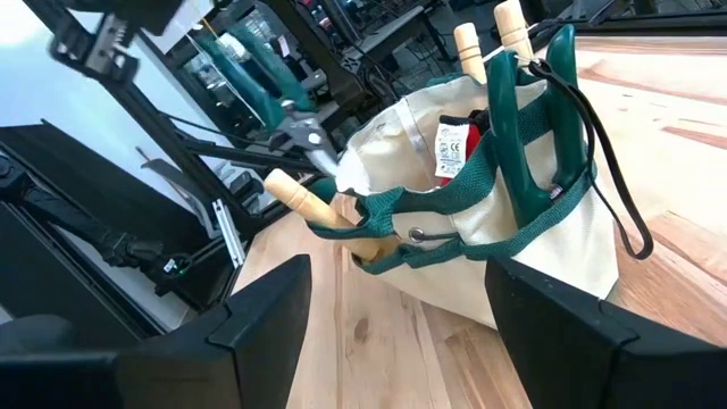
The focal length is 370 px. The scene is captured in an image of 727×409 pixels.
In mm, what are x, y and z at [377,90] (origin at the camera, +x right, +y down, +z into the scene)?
(11, -208, 675)

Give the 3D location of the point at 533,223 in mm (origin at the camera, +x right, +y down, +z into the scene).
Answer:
(82, 10, 184)

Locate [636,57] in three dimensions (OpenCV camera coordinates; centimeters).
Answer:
(33.6, -18.5, 45.9)

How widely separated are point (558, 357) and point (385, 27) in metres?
1.417

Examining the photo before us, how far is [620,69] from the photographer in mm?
456

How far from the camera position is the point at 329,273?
0.481 metres

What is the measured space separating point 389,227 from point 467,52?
184mm

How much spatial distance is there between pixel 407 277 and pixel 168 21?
289 millimetres

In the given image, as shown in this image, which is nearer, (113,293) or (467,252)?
(467,252)

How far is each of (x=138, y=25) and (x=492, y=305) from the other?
0.353 metres

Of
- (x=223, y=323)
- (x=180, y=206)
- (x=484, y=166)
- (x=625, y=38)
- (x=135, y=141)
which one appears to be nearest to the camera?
(x=223, y=323)

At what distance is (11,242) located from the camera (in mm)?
2140

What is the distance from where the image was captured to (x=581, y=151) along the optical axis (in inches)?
7.37

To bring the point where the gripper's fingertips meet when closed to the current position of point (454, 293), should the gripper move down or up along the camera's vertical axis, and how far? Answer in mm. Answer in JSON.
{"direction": "down", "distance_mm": 40}

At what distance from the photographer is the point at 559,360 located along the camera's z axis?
0.072 m

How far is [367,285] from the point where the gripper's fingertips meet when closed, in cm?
30.9

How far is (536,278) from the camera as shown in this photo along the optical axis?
86 millimetres

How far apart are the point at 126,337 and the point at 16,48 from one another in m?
2.184

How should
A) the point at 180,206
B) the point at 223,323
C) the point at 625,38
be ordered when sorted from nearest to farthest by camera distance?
the point at 223,323
the point at 625,38
the point at 180,206

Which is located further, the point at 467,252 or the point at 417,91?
the point at 417,91

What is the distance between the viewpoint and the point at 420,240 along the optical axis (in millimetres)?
213

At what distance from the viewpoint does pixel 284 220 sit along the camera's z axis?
2.508 ft

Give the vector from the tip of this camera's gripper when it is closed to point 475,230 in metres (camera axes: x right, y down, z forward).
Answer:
(0.044, -0.004, 0.085)

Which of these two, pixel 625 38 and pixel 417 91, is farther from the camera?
pixel 625 38

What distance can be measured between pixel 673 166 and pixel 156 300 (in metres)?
3.552

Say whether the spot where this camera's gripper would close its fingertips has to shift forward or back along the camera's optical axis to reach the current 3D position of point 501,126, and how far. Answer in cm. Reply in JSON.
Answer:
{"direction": "forward", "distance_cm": 7.1}

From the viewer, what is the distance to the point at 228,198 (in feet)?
2.546
